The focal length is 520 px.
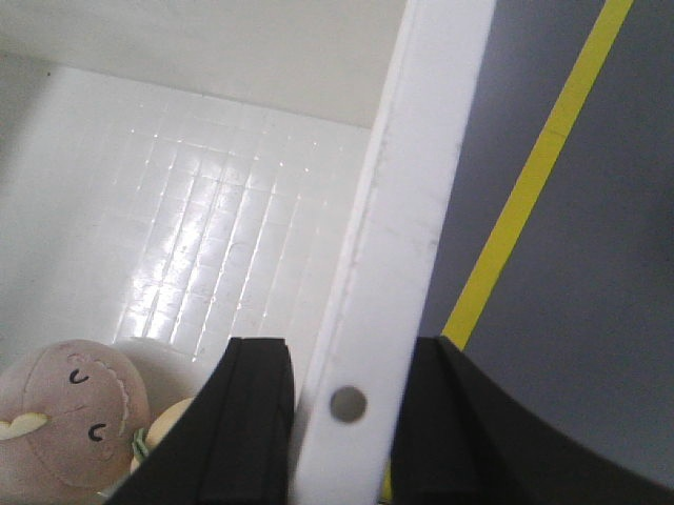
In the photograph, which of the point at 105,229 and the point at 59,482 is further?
the point at 105,229

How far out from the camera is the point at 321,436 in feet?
0.27

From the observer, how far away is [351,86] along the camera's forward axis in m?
0.28

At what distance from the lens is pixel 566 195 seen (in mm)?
1011

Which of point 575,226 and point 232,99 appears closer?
point 232,99

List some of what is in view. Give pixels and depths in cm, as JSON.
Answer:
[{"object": "pink plush toy", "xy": [74, 410], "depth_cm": 26.0}]

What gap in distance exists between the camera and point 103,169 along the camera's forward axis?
356 millimetres

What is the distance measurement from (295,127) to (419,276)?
0.26 metres

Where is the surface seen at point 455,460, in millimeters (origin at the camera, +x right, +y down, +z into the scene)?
(18, 34, 79)

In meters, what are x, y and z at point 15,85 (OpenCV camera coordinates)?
(-0.227, -0.106, 0.371)

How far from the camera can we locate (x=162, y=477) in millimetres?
71

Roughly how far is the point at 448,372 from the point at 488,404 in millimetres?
12

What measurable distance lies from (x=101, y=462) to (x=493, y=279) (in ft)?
2.81

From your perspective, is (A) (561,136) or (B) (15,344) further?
(A) (561,136)

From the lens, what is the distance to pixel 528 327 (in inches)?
38.98

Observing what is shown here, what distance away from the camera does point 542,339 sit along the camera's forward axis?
97.6 centimetres

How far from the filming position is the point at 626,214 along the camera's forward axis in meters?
1.02

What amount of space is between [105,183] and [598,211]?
2.911 feet
